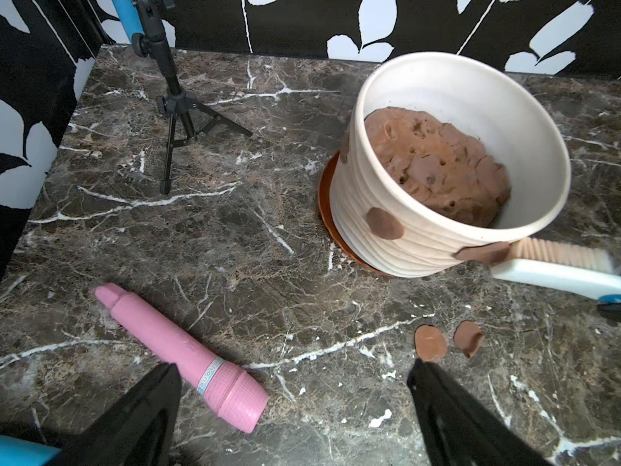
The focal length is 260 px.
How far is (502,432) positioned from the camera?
0.07 meters

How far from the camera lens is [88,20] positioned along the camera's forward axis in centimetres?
44.6

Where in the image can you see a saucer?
[326,193]

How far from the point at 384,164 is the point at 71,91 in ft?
1.83

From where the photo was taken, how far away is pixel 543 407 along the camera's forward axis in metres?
0.34

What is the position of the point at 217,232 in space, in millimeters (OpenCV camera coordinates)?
(-133, -2, 364)

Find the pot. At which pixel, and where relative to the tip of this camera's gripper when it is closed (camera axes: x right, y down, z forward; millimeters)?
(412,258), offset (108, -24, 174)

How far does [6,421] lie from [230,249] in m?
0.28

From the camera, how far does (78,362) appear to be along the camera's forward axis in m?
0.29

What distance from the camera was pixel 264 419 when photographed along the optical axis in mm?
294

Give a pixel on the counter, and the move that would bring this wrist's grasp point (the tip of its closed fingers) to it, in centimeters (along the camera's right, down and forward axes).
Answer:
(251,241), offset (-7.8, -3.7, 26.9)

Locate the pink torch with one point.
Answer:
(170, 342)

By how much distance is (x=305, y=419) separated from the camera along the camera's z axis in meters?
0.30

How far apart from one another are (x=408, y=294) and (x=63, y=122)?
623 mm

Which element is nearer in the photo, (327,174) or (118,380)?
(118,380)

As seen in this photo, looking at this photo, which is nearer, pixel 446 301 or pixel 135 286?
pixel 135 286

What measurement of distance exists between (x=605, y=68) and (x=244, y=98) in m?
0.77

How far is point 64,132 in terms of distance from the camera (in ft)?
1.29

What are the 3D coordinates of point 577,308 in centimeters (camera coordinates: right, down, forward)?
(37.2, 9.8, 39.1)

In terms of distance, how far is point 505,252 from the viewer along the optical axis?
0.23m

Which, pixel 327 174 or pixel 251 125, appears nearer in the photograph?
pixel 327 174
